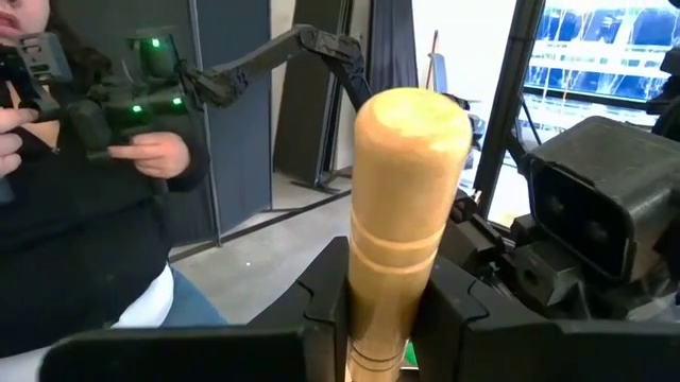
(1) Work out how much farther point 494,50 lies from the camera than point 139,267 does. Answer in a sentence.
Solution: Compared with point 139,267, point 494,50 is farther from the lens by 2.6 m.
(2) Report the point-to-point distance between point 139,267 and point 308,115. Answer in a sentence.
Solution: Measured point to point, point 139,267 and point 308,115 are 2.4 m apart.
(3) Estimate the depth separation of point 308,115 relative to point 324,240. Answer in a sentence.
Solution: Taking point 324,240 as the reference, point 308,115 is farther away by 0.6 m.
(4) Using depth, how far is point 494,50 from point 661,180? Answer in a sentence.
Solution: Measured in 3D, the distance from point 494,50 to point 661,180 is 3.6 m.
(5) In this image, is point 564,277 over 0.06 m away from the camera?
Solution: Yes.
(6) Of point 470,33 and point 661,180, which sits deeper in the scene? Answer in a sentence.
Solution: Of point 470,33 and point 661,180, the more distant from the viewpoint is point 470,33.
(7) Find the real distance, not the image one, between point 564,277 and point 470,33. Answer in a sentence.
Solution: The distance of point 564,277 from point 470,33 is about 3.6 m.
